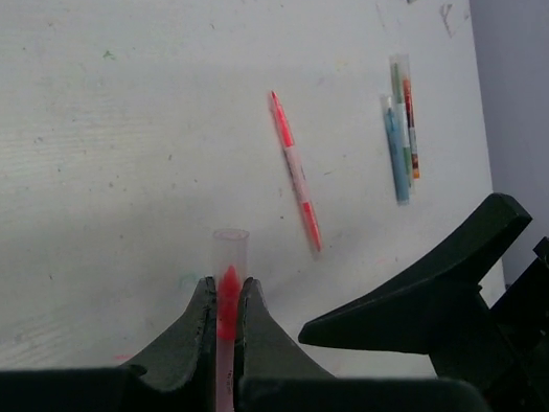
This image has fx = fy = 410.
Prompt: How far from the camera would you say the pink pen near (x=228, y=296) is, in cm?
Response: approx. 12.4 cm

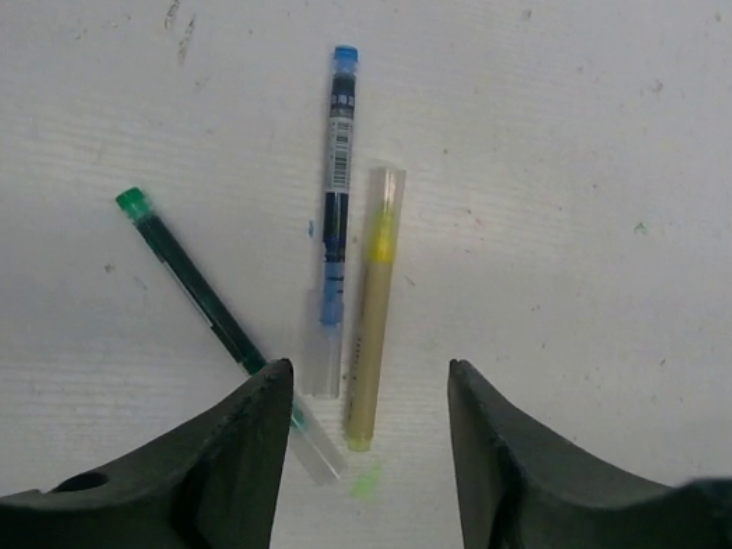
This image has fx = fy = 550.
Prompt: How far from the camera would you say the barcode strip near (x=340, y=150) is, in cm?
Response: approx. 21.5 cm

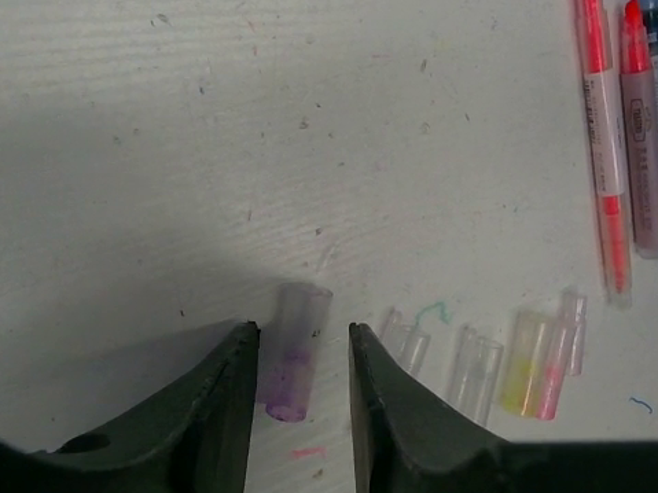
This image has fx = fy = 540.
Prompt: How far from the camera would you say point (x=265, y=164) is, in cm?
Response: approx. 14.4 cm

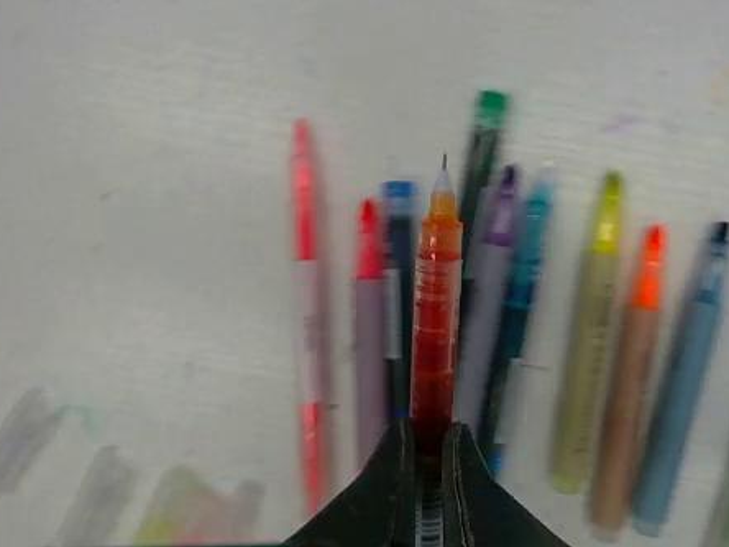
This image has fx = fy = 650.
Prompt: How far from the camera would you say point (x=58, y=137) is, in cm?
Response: approx. 23.7 cm

